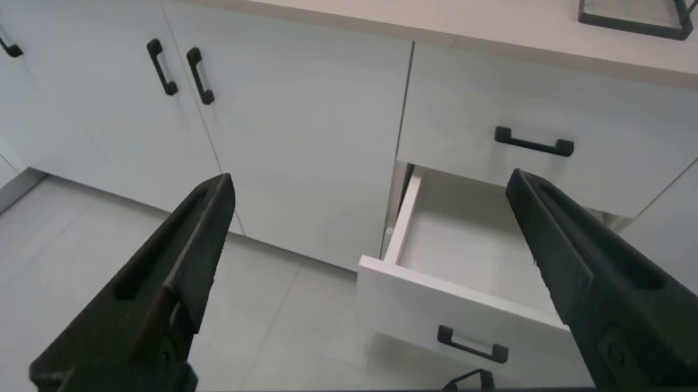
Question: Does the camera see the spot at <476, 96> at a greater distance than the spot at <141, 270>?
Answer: Yes.

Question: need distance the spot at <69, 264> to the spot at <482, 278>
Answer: The estimated distance from the spot at <482, 278> to the spot at <69, 264> is 1.142 m.

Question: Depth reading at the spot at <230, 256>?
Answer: The spot at <230, 256> appears at a camera distance of 1.116 m.

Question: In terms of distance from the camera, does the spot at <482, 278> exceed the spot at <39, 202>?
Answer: No.

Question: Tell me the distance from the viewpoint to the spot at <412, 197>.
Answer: The spot at <412, 197> lies at roughly 0.641 m from the camera.

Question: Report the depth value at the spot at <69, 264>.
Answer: The spot at <69, 264> lies at roughly 1.090 m from the camera.

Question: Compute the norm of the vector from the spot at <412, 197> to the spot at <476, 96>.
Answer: In the real scene, the spot at <412, 197> and the spot at <476, 96> are separated by 0.201 m, point to point.

